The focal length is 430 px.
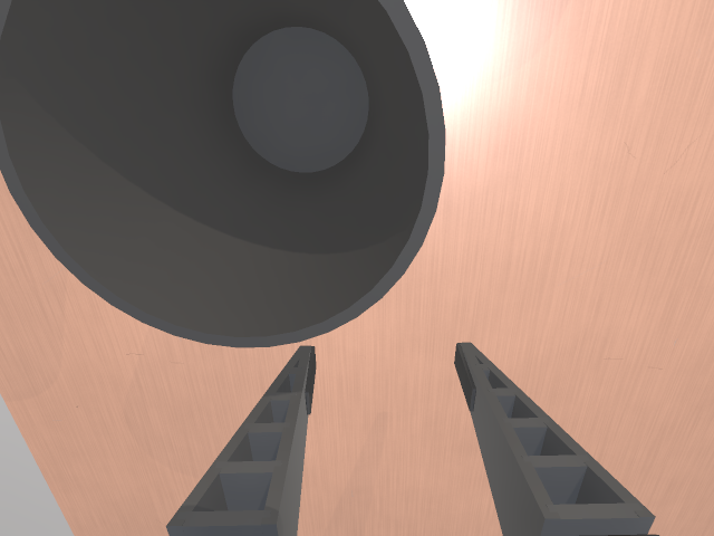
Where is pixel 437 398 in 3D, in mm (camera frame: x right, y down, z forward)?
(45, 72, 237)

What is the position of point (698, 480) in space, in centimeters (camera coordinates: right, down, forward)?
(20.6, 12.8, 25.8)

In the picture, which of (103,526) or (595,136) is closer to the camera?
(595,136)

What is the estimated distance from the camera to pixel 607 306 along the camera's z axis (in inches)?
8.14

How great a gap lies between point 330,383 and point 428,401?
56 mm

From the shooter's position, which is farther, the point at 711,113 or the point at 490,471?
the point at 711,113

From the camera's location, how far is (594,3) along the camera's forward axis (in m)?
0.15

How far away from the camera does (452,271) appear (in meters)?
0.20

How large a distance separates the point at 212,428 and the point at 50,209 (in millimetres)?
200

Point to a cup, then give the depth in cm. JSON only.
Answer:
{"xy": [223, 155], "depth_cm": 15.5}

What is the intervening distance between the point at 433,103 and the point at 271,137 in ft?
0.37

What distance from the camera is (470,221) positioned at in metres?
0.19

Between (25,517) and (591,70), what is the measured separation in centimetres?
243.1

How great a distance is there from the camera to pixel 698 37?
0.509 feet

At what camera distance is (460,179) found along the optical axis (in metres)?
0.18

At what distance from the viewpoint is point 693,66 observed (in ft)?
0.52

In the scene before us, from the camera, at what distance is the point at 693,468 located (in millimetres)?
253

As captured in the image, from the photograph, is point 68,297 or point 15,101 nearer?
point 15,101
